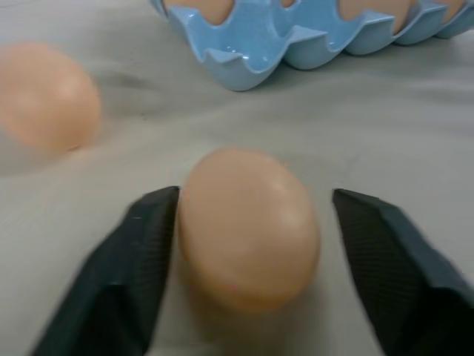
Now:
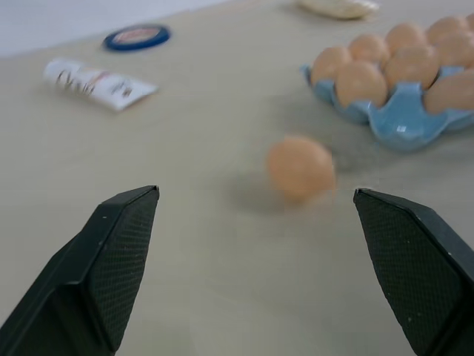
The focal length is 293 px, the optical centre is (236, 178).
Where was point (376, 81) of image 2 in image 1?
out of view
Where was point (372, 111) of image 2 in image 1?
[197, 25]
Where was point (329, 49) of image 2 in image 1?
out of view
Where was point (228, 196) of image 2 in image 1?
out of view
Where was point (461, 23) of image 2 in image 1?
out of view
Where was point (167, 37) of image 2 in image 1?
out of view
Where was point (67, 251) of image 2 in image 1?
on the gripper
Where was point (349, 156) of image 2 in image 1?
[168, 92]
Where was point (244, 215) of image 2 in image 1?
out of view
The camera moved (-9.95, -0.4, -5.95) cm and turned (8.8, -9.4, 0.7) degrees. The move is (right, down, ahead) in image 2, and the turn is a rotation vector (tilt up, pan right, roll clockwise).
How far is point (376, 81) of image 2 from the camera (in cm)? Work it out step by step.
In image 1: out of view, so can't triangulate
Estimated depth ≈ 23.3 cm
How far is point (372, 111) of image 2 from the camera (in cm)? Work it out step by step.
In image 1: (197, 25)
Lens distortion: small
Without the rotation = (197, 25) rotated by (-8.8, 9.4, -0.7) degrees = (245, 80)
Disparity in x = 245 - 372 = -127 px
Pixels from centre = 245 - 236 = 9 px
Depth = (focal length × move right - pixels from centre × move ahead) / disparity = (293 × (-9.95) - 9 × (-5.95)) / (-127) = (-2915.35 - (-53.55)) / (-127) = -2861.8 / (-127) = 22.5 cm
